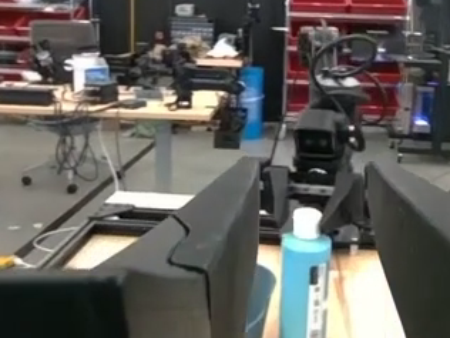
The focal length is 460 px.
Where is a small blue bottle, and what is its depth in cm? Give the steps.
Pixel: (306, 246)
Edge pixels: (282, 280), (328, 282)
Apparent span = √((328 − 282)² + (282 − 280)²) = 46 px
Real span ≈ 4.5 cm
Depth = focal length × real span ÷ apparent span = 460 × 4.5 ÷ 46 = 45.0 cm
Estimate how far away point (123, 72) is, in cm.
241.9
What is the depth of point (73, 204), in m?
2.969
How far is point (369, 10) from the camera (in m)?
4.505
